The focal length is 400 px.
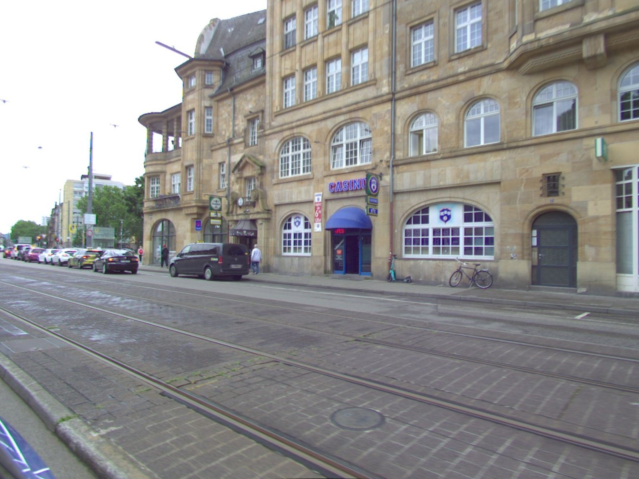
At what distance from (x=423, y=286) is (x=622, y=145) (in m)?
8.20

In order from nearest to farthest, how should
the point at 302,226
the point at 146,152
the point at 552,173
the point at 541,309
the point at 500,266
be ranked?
the point at 541,309, the point at 552,173, the point at 500,266, the point at 302,226, the point at 146,152

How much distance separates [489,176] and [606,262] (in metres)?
4.86

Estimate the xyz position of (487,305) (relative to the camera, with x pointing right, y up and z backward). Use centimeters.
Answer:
(507, -195, -1198)

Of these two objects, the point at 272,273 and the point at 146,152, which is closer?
the point at 272,273

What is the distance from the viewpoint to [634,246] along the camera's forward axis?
40.8ft

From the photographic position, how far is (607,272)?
41.9 feet

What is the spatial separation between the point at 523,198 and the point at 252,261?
1412 centimetres

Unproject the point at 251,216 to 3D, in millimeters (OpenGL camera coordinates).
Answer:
(-4187, 1344, -24529)

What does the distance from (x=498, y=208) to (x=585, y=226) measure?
117 inches

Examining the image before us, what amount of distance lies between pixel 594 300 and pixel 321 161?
13.8 m

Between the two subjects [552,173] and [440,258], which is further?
[440,258]

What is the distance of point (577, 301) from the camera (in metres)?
11.8

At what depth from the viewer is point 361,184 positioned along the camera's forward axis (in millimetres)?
19435

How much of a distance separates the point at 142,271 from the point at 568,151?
26.6 m

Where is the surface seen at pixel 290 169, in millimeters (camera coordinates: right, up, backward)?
(-1709, 4018, -23398)

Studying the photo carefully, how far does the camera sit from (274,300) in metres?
12.0

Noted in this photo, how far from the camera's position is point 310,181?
21921mm

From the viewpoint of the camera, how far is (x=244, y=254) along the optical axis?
20123 millimetres

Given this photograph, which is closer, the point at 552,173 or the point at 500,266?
the point at 552,173

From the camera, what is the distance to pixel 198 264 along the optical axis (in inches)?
799

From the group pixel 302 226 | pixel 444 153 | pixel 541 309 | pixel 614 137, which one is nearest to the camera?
pixel 541 309

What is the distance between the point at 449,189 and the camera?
1664 cm
